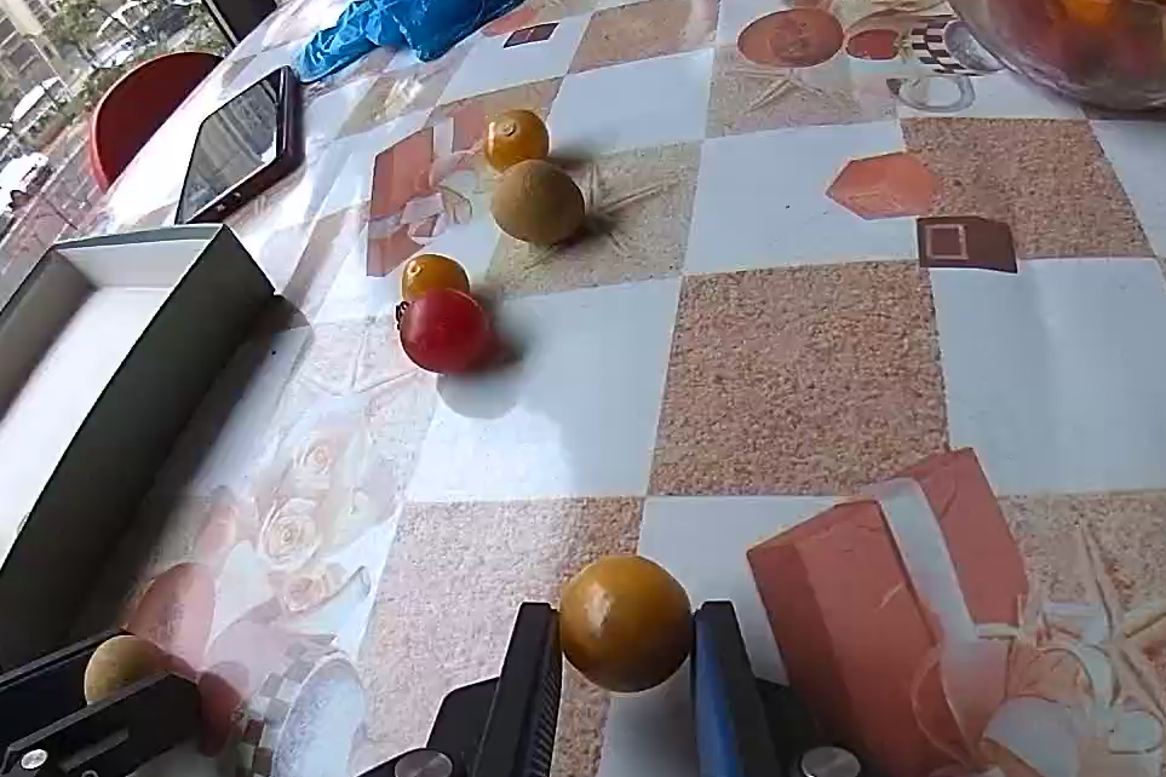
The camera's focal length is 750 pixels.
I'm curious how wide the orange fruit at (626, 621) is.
0.8 inches
